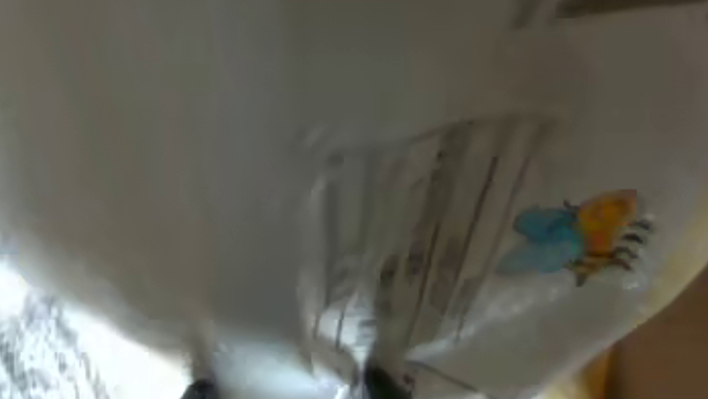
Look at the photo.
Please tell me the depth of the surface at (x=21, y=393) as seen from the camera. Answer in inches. Approx. 4.5 in.
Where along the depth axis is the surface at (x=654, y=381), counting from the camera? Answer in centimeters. Approx. 13.7 cm.
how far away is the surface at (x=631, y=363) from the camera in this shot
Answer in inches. Approx. 5.2 in.
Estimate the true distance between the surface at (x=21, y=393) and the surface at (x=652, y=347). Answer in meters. Approx. 0.118 m.
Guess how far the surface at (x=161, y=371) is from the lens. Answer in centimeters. Approx. 11.6 cm.
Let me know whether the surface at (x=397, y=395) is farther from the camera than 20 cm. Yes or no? No.
